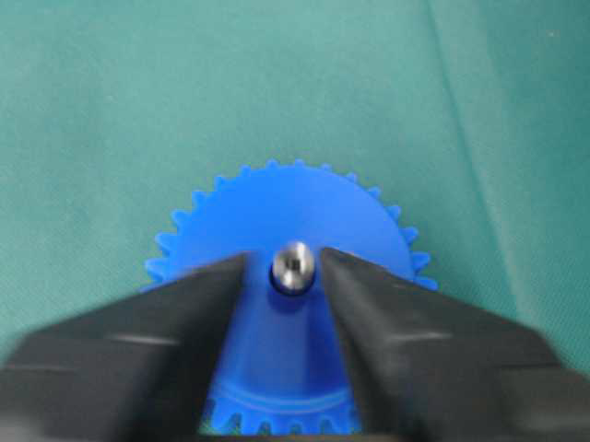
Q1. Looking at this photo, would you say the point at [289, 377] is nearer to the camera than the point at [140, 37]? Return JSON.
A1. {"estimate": true}

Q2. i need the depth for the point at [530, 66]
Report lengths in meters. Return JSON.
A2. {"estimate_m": 0.259}

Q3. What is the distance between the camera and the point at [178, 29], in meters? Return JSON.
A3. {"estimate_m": 0.265}

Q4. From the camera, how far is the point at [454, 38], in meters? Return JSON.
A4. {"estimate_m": 0.263}

